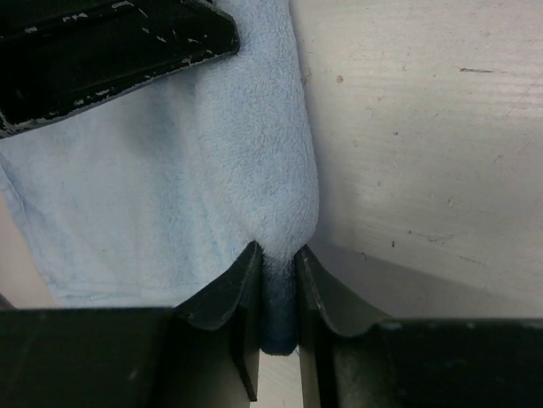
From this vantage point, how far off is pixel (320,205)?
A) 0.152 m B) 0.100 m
A)
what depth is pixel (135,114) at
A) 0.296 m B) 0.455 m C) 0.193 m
C)
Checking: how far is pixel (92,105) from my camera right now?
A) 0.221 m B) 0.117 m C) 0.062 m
B)
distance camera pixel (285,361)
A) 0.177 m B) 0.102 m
A)
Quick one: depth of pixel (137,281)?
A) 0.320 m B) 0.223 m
B)
